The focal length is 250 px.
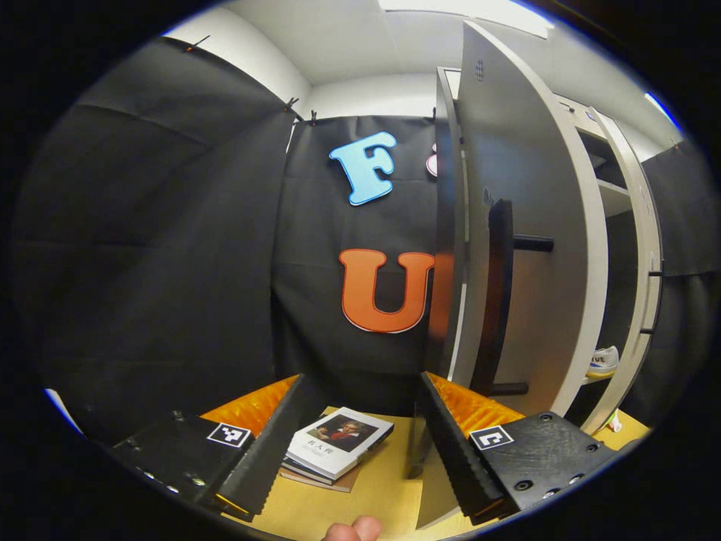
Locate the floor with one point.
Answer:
(375, 496)

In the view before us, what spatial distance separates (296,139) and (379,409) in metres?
1.261

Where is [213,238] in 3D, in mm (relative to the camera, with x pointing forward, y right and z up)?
(559, -399, 98)

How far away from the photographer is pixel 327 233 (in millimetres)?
826

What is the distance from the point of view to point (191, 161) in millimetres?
447

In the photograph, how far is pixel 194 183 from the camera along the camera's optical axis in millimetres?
473

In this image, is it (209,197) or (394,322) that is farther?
(394,322)

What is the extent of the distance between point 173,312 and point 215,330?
14.9 centimetres

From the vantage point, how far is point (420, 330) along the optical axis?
2.414ft

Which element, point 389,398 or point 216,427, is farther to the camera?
point 389,398

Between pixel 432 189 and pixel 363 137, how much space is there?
0.387 meters

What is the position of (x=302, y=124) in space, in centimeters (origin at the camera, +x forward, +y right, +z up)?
(86.7, -27.0, 74.0)

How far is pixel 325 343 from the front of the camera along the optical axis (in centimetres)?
77.8

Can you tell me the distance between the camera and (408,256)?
0.770 meters

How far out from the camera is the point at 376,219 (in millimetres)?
827

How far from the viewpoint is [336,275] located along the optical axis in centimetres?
80.6

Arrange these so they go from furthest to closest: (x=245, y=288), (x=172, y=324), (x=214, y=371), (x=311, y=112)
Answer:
(x=311, y=112), (x=245, y=288), (x=214, y=371), (x=172, y=324)

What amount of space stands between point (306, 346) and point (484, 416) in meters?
0.782
